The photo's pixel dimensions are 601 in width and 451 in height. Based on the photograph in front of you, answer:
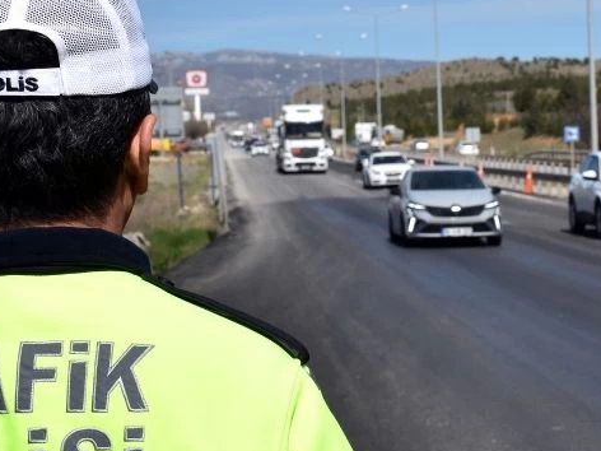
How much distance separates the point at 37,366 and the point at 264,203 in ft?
166

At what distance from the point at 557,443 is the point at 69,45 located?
769 cm

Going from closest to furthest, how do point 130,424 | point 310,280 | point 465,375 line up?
point 130,424 < point 465,375 < point 310,280

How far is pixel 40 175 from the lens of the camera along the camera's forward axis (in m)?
2.08

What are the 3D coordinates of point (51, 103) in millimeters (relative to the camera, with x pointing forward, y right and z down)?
(2071, -321, -158)

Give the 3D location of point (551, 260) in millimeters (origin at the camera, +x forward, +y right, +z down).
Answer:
(24673, 4007, 565)

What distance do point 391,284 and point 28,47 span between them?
1926 cm

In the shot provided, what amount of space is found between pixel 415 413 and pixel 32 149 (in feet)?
29.0

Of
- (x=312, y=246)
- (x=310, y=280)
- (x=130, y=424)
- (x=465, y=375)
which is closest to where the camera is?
(x=130, y=424)

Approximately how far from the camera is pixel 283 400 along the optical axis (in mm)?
1823

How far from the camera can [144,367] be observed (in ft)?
6.08

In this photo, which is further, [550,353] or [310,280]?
[310,280]

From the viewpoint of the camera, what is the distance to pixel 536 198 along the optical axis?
50.3 m

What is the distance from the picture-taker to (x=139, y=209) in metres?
41.0

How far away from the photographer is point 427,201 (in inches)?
1147

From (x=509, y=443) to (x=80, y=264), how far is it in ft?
25.6

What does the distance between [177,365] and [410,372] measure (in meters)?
11.0

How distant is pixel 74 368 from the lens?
1.85 metres

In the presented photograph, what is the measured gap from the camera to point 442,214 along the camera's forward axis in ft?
94.9

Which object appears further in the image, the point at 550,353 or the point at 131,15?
the point at 550,353

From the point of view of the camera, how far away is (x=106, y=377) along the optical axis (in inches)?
72.7

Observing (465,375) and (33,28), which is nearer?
(33,28)

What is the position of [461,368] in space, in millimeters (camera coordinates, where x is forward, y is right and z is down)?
(12851, 1328, 1186)
